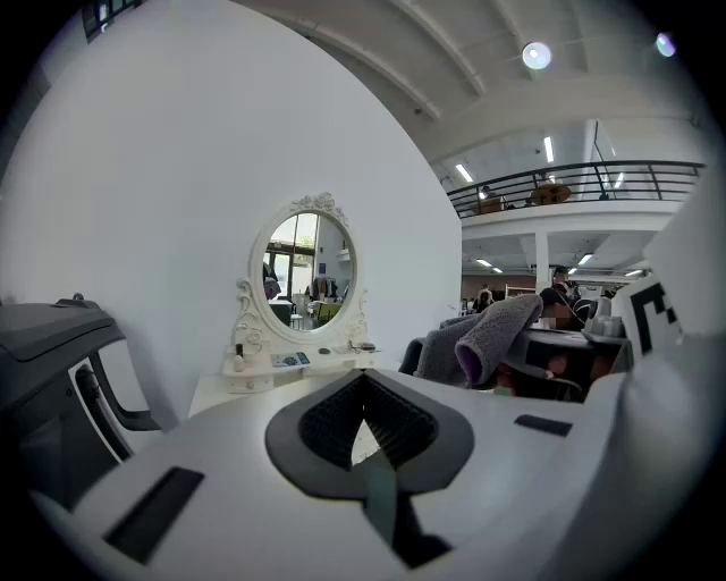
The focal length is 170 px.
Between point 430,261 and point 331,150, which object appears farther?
point 430,261

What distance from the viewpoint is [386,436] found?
80 mm

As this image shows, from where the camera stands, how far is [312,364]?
0.66 metres

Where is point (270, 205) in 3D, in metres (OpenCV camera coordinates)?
(-0.378, -0.339, 0.618)

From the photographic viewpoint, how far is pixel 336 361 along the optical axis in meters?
0.73

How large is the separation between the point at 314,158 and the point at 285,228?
0.39 meters

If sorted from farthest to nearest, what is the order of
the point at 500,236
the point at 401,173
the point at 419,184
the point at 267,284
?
the point at 500,236
the point at 419,184
the point at 401,173
the point at 267,284

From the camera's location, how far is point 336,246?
0.87m

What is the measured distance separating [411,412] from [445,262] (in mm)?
1702

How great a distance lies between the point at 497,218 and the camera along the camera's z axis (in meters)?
2.95

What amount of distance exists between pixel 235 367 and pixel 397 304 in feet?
3.06

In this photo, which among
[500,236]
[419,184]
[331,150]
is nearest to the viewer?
[331,150]

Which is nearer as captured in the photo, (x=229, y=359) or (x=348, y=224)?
(x=229, y=359)

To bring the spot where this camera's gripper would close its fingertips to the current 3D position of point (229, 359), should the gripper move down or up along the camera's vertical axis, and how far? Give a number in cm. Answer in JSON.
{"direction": "down", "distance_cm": 22.4}

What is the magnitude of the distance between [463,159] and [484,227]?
2199mm

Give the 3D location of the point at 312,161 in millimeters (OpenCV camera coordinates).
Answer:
(-241, -614, 702)

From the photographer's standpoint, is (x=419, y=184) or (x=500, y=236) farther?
(x=500, y=236)

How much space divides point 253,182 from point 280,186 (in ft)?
0.38

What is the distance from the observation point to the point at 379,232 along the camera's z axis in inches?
38.67

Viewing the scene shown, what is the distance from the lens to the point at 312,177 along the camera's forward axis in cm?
71.2

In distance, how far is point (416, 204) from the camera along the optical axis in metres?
1.23

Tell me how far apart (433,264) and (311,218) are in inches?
42.36

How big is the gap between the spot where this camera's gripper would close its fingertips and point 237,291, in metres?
0.67

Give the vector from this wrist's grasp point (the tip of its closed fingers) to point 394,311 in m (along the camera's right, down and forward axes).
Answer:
(0.198, 0.099, 0.977)

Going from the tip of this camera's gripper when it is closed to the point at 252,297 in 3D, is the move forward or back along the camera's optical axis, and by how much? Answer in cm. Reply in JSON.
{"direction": "forward", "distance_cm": 49.5}

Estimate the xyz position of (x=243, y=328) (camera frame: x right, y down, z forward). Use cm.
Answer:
(-46.9, 16.0, 58.8)

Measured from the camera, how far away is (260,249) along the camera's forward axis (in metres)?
0.61
